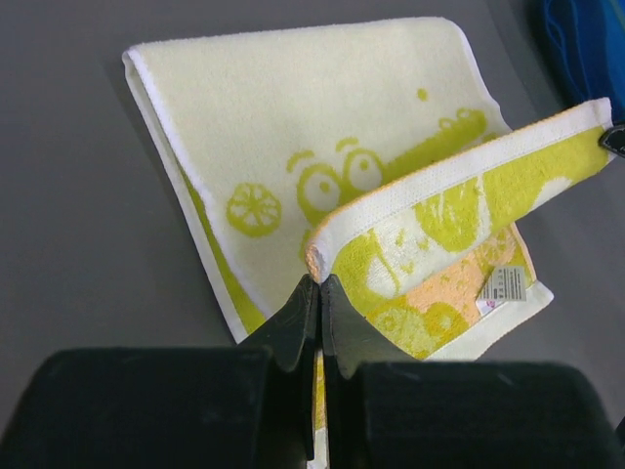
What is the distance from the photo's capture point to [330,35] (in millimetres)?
264

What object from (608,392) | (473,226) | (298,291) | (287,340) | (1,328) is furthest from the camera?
(608,392)

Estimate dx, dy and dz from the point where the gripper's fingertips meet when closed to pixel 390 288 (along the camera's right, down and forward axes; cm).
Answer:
(3.3, 0.6, 2.8)

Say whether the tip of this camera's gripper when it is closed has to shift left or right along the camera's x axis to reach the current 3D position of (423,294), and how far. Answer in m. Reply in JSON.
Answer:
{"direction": "right", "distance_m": 0.070}

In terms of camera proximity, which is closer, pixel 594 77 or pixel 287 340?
pixel 287 340

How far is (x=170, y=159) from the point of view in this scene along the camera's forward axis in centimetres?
20.0

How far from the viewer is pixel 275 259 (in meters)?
0.21

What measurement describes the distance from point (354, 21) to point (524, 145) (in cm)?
15.4

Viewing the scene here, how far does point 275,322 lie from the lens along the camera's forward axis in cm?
9.6

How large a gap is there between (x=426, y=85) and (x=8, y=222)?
27.9 cm

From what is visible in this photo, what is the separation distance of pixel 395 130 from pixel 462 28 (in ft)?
0.49

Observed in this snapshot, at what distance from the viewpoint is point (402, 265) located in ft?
0.60

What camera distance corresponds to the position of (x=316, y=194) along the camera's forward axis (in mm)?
233

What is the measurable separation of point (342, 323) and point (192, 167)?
140mm

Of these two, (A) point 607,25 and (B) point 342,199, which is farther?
(A) point 607,25

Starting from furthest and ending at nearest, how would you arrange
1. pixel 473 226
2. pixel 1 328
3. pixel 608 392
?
pixel 608 392, pixel 473 226, pixel 1 328

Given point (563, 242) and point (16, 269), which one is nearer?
point (16, 269)

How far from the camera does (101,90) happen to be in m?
0.19

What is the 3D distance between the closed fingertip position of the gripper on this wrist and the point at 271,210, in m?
0.08

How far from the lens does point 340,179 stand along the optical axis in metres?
0.24

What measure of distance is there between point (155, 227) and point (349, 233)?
0.328ft

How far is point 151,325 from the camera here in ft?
0.60

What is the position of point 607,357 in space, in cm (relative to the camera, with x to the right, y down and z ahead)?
(26.4, 11.1, 34.3)

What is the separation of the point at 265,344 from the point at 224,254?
0.13 meters

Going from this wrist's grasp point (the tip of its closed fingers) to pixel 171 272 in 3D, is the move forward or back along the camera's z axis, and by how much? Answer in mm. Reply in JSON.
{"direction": "forward", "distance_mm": 41}

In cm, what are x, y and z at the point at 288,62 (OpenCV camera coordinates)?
(-1.9, -11.2, 24.5)

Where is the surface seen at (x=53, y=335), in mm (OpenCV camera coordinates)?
(-115, 44, 164)
